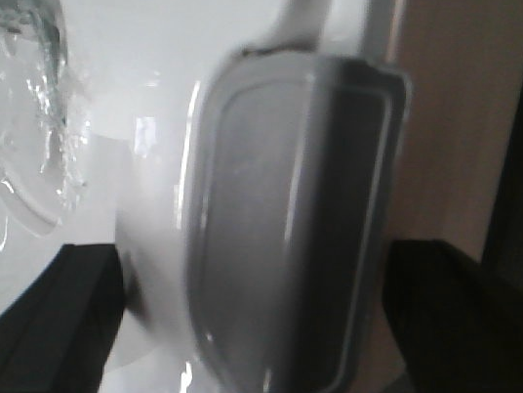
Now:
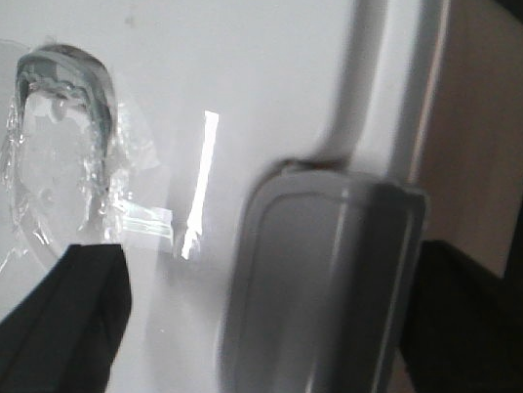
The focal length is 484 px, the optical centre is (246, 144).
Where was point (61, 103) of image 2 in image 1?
[15, 36]
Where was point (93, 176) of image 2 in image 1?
[48, 108]
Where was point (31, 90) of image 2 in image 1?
out of view
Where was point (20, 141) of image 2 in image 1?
out of view
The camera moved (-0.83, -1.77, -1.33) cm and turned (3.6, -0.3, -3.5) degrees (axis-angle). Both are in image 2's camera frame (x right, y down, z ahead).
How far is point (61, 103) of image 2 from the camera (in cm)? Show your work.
Same point in image 1: (15, 36)
Lens distortion: small
Without the rotation = (15, 36) rotated by (-3.6, 0.3, 3.5) degrees = (27, 54)
Parallax in y = 54 - 103 = -49 px
Pixels from centre = 54 - 144 = -90 px
Depth = (focal length × move down - pixels from centre × move ahead) / parallax = (484 × (-1.77) - (-90) × (-1.33)) / (-49) = (-856.68 - 119.7) / (-49) = -976.38 / (-49) = 19.9 cm
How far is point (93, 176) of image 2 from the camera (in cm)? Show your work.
Same point in image 1: (48, 108)
Lens distortion: small
Without the rotation = (48, 108) rotated by (-3.6, 0.3, 3.5) degrees = (53, 127)
Parallax in y = 127 - 176 = -49 px
Pixels from centre = 127 - 144 = -17 px
Depth = (focal length × move down - pixels from centre × move ahead) / parallax = (484 × (-1.77) - (-17) × (-1.33)) / (-49) = (-856.68 - 22.61) / (-49) = -879.29 / (-49) = 17.9 cm
